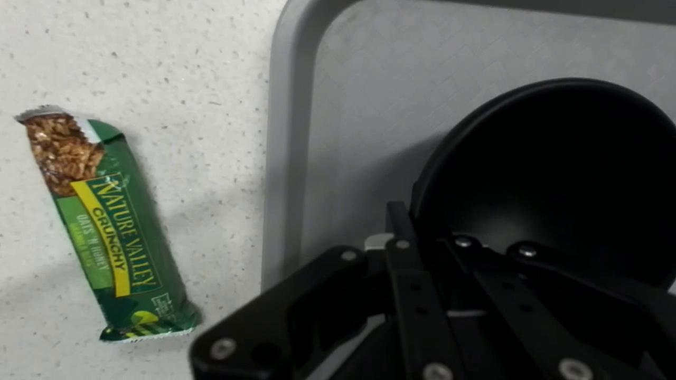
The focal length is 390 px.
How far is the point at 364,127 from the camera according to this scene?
0.686ft

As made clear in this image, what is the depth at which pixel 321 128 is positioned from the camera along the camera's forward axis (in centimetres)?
20.9

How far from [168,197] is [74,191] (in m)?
0.044

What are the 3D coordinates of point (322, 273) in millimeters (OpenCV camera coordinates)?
(-5, 25, 110)

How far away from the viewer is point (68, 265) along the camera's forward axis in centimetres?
22.7

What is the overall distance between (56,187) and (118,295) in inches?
2.54

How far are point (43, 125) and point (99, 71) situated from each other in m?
0.038

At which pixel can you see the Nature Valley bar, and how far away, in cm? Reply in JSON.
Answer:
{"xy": [106, 227], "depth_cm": 19.7}

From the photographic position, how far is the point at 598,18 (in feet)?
0.649

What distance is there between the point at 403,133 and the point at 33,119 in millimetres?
189

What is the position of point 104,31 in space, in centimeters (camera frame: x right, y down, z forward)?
(-12.1, -7.9, 19.6)

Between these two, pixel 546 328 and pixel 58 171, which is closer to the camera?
pixel 546 328

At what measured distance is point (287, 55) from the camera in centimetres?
18.4

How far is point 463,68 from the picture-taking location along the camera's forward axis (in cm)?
20.2

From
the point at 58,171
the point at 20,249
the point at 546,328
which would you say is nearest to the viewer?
the point at 546,328

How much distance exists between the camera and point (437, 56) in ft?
0.659

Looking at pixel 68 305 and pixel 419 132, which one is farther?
pixel 68 305

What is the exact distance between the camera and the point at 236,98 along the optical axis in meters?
0.206
